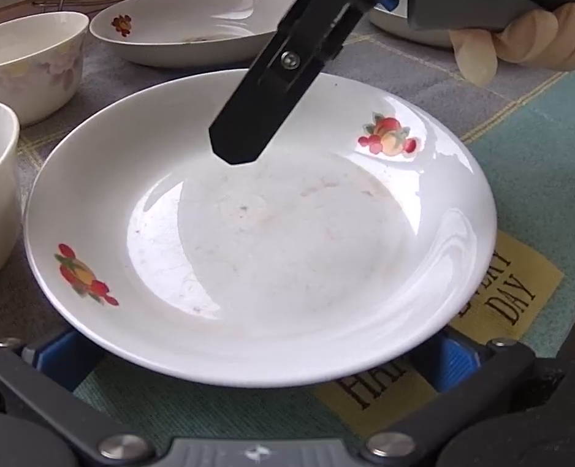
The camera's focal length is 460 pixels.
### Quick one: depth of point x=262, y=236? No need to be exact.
About 0.18 m

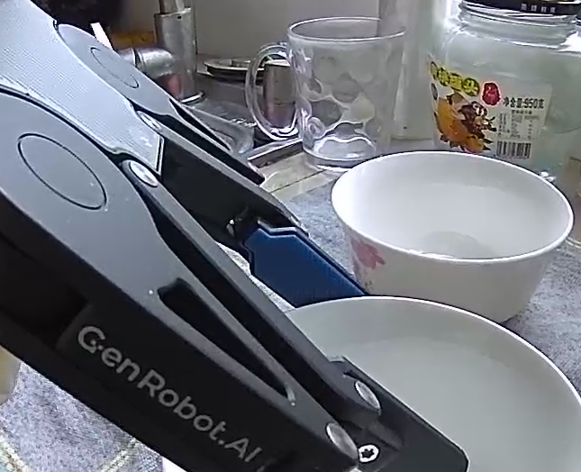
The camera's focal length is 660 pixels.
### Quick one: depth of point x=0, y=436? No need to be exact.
About 0.24 m

